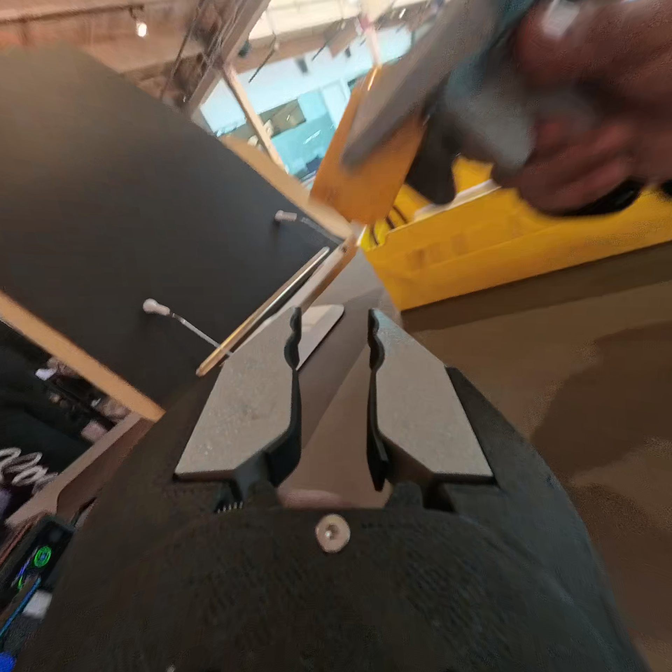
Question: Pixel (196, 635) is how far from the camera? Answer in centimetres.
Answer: The camera is 3.9 cm from pixel (196, 635).

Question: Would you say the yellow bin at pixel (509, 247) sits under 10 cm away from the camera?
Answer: no

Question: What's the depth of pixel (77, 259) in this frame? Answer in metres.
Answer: The depth is 0.235 m.

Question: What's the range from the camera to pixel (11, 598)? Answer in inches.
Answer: About 9.4 in from the camera.

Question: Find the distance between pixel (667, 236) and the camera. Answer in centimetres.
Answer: The camera is 23.4 cm from pixel (667, 236).

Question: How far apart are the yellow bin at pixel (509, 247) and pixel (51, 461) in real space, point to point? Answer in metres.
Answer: roughly 1.576 m

